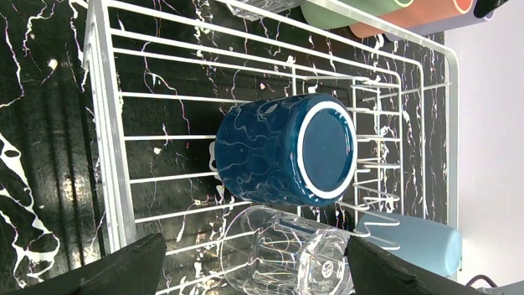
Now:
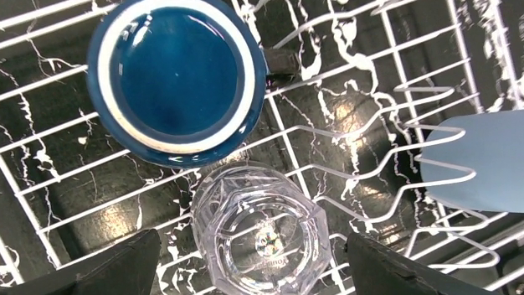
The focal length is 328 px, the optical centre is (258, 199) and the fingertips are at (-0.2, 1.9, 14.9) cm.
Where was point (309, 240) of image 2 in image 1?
[342, 270]
